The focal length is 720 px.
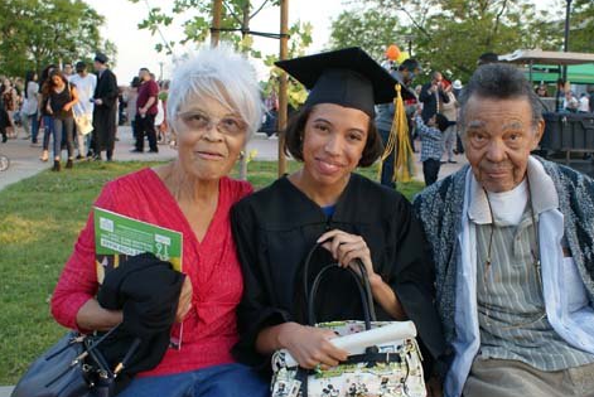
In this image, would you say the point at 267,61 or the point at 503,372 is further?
the point at 267,61

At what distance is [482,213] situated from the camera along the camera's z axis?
2.66 metres

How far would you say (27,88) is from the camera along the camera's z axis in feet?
68.7

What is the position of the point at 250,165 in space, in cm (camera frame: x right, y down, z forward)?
(-91, -64, 1445)

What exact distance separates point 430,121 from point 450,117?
3.03m

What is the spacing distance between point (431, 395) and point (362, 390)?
0.57m

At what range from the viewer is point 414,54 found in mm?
29738

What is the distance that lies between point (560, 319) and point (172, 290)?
1.37m

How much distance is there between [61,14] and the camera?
166 feet

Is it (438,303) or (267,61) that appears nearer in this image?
(438,303)

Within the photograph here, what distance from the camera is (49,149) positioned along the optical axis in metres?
18.8

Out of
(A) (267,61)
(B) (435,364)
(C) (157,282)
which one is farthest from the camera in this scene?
(A) (267,61)

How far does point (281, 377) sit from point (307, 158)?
79 centimetres

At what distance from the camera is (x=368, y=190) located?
8.68 feet

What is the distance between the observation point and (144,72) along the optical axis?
17.0m

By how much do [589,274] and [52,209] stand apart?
767 cm

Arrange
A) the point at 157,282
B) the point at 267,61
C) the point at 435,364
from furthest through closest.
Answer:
1. the point at 267,61
2. the point at 435,364
3. the point at 157,282

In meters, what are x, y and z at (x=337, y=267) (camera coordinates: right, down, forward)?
(0.14, 0.24, 2.52)

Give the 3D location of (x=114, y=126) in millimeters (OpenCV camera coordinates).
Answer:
(-3715, -1459, 15195)

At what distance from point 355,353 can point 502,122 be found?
3.35 feet

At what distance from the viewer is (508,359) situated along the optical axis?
2437mm

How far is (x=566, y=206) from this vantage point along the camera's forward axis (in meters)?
2.64

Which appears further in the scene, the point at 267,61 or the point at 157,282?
the point at 267,61
